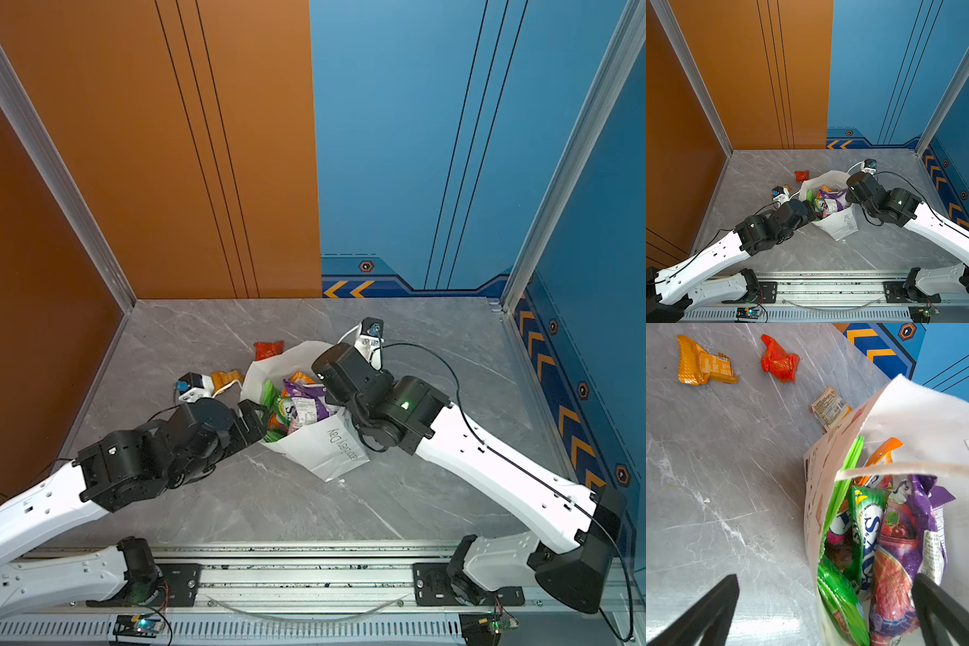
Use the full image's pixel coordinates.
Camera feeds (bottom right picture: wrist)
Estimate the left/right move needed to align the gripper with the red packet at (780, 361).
0.081 metres left
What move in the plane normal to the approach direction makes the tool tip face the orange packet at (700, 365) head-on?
0.191 metres left; 0.112 metres up
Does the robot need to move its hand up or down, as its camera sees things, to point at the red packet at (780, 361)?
up
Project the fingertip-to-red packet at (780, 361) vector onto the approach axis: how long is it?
about 0.337 metres
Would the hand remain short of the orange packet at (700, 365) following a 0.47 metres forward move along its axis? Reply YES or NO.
NO
